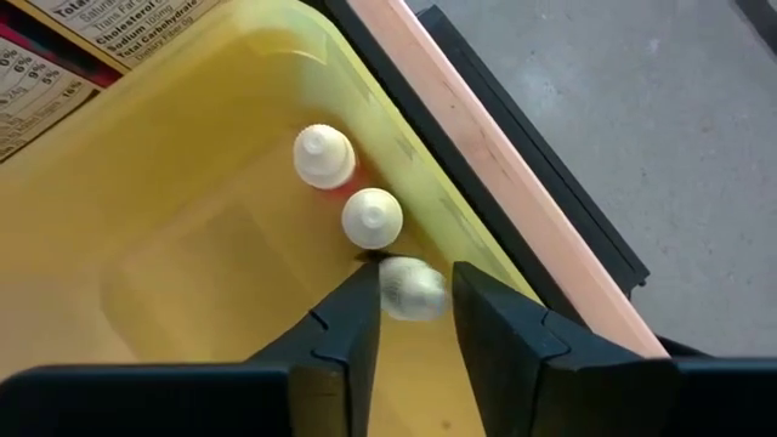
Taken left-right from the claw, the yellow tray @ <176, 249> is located 3.4 inches to the left.
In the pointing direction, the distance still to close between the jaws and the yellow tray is 1.3 inches.
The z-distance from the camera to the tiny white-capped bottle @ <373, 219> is 4.1 inches.
